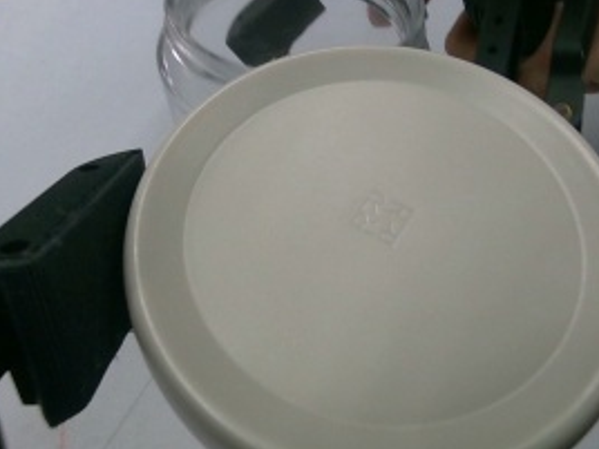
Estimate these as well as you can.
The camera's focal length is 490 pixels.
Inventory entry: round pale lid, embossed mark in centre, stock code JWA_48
Estimate the camera's range to the point at (139,123). Answer in centimeters. No need to be exact.
32
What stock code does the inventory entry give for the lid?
The stock code given for the lid is JWA_48.
Which sits closer to the camera, the point at (271,427) or the point at (139,177), in this frame?
point at (271,427)
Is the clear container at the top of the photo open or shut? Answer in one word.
Open
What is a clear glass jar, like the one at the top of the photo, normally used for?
Storing food or small items
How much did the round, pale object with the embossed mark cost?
The photo can't tell us what it cost.
depth of the lid located at (385,260)
Answer in centimeters. No need to be exact.
7
